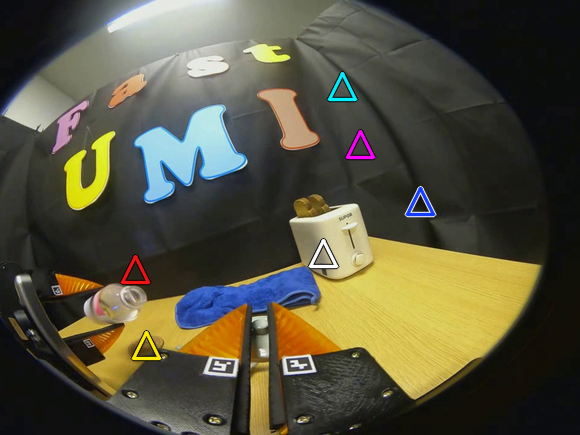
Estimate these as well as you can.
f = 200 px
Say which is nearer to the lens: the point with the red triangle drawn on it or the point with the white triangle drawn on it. The point with the white triangle drawn on it, it seems.
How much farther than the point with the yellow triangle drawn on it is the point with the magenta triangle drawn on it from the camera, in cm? 45.9 cm.
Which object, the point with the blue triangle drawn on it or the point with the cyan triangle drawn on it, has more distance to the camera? Looks like the point with the cyan triangle drawn on it.
